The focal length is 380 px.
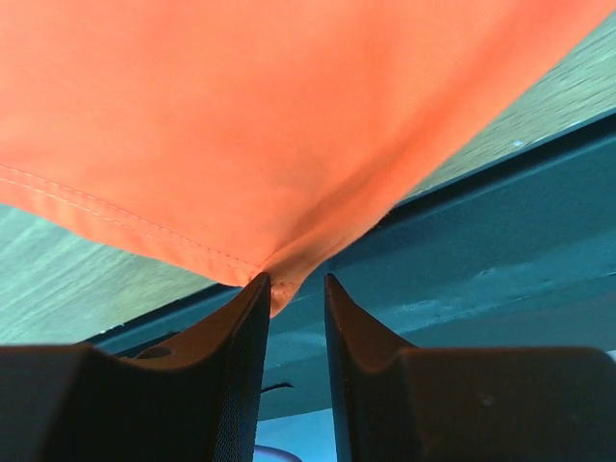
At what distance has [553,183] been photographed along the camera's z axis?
0.121 meters

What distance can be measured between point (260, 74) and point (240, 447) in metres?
0.096

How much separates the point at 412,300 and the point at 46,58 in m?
0.154

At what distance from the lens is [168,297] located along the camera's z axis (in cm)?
17.7

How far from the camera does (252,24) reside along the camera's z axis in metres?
0.092

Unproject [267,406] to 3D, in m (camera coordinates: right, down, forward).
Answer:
(-0.030, 0.117, 0.257)

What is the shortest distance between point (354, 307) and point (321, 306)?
0.225ft

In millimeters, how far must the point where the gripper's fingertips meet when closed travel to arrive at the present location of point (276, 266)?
10

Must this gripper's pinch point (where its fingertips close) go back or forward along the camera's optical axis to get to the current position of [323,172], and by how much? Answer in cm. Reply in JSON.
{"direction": "back", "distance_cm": 2.7}

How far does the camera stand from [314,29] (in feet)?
0.304

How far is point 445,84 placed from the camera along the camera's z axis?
10.0 cm

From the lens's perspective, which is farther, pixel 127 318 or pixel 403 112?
pixel 127 318

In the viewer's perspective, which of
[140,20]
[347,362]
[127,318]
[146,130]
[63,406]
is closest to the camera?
[63,406]

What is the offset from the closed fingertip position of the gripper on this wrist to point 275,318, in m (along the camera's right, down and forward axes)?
(-0.010, 0.021, 0.033)

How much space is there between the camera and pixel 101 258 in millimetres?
160

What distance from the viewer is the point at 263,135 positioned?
11.5cm

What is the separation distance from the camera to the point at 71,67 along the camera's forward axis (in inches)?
4.06

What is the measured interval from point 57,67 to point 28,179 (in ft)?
0.159

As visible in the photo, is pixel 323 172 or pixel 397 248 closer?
pixel 323 172

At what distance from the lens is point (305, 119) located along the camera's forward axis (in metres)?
0.110

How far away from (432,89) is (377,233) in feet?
0.183

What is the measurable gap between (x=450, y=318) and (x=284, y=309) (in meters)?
0.077

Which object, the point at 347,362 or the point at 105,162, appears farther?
the point at 105,162

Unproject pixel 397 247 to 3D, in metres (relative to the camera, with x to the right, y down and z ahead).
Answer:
(0.033, 0.005, 0.145)

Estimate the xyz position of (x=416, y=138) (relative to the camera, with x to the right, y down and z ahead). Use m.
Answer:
(0.031, -0.029, 0.111)

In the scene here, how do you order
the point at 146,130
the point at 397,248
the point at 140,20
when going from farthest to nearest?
the point at 397,248 > the point at 146,130 > the point at 140,20

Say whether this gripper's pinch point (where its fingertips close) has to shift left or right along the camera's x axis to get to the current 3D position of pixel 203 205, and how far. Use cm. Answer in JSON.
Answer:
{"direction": "left", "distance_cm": 3.3}
